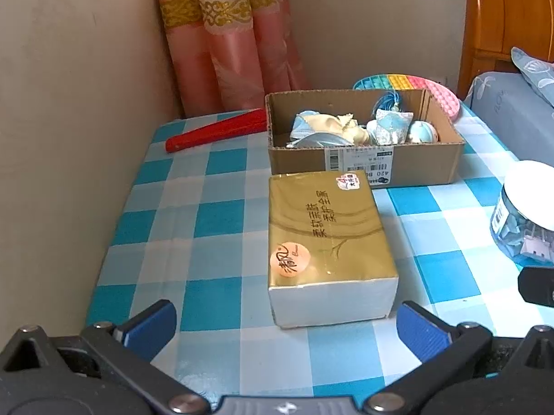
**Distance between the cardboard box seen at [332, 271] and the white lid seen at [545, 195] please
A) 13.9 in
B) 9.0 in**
B) 9.0 in

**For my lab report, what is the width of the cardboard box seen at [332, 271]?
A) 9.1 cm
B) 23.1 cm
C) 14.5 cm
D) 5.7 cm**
A) 9.1 cm

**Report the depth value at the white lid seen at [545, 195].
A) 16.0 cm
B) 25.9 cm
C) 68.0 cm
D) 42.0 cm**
B) 25.9 cm

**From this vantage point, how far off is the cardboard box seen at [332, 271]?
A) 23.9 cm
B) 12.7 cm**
A) 23.9 cm

